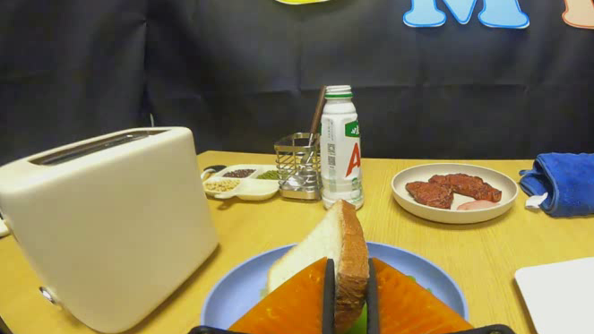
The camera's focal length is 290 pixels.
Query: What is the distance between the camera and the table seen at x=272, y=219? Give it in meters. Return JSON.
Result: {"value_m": 0.380}
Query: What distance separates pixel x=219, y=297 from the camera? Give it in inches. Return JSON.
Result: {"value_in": 8.1}
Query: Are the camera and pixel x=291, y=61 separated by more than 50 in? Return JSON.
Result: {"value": false}
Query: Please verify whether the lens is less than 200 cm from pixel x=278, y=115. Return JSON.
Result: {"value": true}
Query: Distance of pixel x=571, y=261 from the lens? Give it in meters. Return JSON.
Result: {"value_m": 0.187}
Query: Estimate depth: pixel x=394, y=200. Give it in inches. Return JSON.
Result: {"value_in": 16.9}
